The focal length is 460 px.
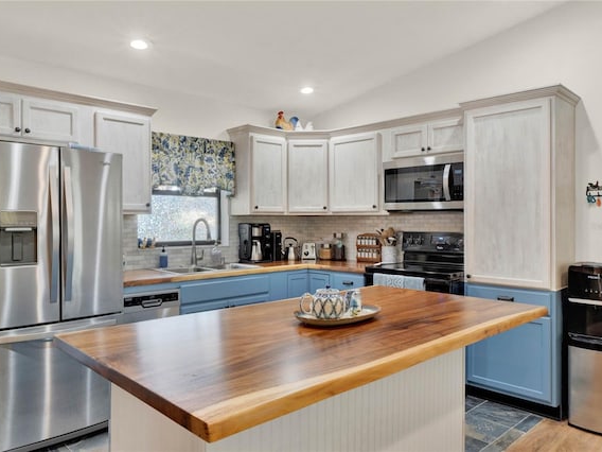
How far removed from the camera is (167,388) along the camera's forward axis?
3.53 ft

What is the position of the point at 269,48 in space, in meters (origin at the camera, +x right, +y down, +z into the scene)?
(-0.25, -1.41, 3.66)

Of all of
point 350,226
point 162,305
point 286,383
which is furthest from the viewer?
point 350,226

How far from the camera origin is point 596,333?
9.82 feet

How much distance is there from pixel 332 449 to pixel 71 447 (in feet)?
6.33

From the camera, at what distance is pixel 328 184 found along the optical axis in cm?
466

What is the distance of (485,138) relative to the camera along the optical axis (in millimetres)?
3401

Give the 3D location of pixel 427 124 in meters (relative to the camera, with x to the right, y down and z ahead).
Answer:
(1.08, -0.86, 3.95)

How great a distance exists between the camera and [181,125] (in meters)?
4.22

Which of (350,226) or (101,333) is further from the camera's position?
(350,226)

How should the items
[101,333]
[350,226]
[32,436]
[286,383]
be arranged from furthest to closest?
[350,226], [32,436], [101,333], [286,383]

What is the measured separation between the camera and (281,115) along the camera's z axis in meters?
4.79

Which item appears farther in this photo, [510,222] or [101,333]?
[510,222]

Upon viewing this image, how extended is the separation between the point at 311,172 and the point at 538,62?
216cm

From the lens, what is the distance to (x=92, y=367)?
1.29 meters

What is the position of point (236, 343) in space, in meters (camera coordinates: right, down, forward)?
(-0.21, 0.38, 1.49)

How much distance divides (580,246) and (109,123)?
11.8ft

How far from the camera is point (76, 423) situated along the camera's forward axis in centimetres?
276

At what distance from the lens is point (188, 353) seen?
53.5 inches

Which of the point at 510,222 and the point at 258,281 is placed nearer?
the point at 510,222

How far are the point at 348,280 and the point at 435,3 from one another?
229 cm

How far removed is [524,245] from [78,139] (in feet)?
10.6

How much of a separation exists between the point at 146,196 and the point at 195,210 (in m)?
0.80
